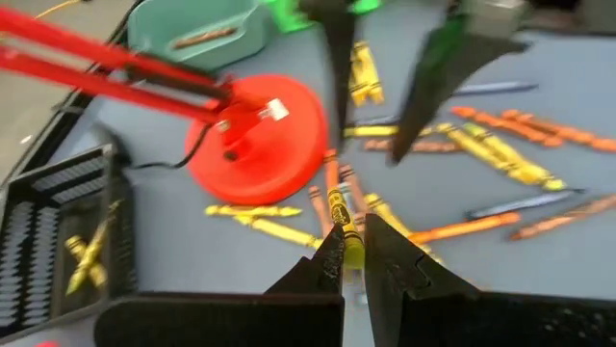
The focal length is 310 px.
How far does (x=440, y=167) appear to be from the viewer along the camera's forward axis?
28.3 centimetres

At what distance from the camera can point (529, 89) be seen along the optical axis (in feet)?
0.985

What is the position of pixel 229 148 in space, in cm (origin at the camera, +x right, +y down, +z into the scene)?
(-7.2, -2.4, 27.7)

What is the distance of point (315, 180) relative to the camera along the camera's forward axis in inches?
11.85

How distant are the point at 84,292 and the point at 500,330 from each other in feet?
1.174

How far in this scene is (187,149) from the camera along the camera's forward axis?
1.033ft

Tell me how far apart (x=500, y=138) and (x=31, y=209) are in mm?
460

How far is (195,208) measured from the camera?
0.311 metres

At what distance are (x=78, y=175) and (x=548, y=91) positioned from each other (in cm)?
47.3

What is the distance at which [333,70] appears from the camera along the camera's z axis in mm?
148

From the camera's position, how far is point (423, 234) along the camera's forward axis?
0.250 meters

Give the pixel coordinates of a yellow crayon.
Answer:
(339, 214)

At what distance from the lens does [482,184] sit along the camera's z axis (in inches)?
10.60

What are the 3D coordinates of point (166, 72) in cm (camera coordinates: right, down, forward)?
(-9.6, -6.8, 20.4)

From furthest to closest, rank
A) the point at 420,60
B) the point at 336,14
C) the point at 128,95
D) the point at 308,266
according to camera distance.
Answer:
1. the point at 128,95
2. the point at 420,60
3. the point at 336,14
4. the point at 308,266

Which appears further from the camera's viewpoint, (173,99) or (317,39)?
(317,39)

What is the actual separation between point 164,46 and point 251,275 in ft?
1.088
